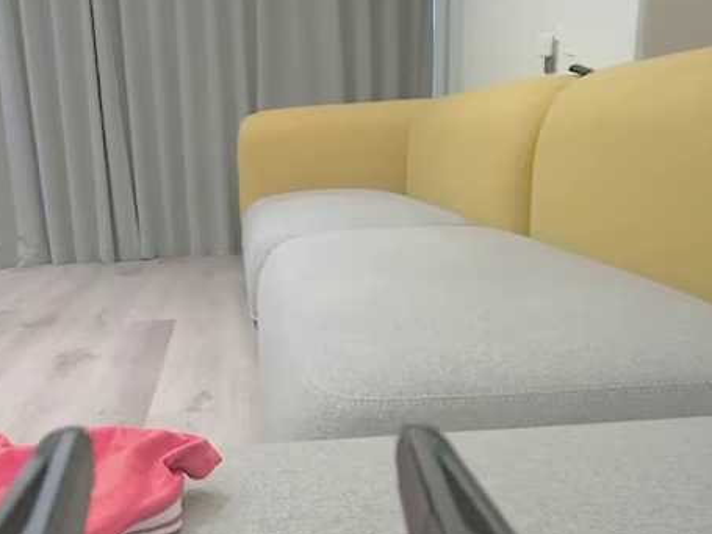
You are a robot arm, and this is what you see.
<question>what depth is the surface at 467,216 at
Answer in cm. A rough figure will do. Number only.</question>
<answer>226</answer>
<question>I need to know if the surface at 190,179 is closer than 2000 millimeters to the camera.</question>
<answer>Nope.</answer>
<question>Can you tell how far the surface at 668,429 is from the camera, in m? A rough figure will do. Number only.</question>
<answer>0.52</answer>
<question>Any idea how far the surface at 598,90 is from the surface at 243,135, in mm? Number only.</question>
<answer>1900</answer>
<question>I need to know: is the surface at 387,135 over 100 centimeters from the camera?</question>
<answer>Yep.</answer>
